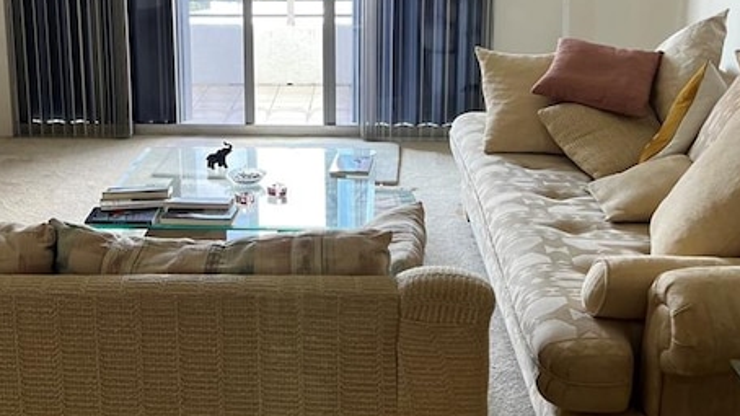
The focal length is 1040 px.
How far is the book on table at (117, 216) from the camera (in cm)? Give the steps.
Endpoints: (86, 216), (155, 219)
True size ≈ 22.1 cm
Size in the image = √((155 − 86)² + (219 − 216)²) = 69 px
Distance = focal length × true size / size in the image = 1040 × 22.1 / 69 = 333.1 cm
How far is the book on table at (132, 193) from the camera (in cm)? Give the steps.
Endpoints: (100, 199), (173, 192)
True size ≈ 24.5 cm
Size in the image = √((173 − 100)² + (199 − 192)²) = 73 px
Distance = focal length × true size / size in the image = 1040 × 24.5 / 73 = 349.0 cm
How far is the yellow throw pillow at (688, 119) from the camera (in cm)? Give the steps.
Endpoints: (711, 63), (651, 161)
True size ≈ 37.5 cm
Size in the image = √((711 − 651)² + (161 − 63)²) = 115 px
Distance = focal length × true size / size in the image = 1040 × 37.5 / 115 = 339.1 cm
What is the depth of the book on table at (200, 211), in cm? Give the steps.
Endpoints: (158, 214), (236, 213)
True size ≈ 25.4 cm
Size in the image = √((236 − 158)² + (214 − 213)²) = 78 px
Distance = focal length × true size / size in the image = 1040 × 25.4 / 78 = 338.7 cm
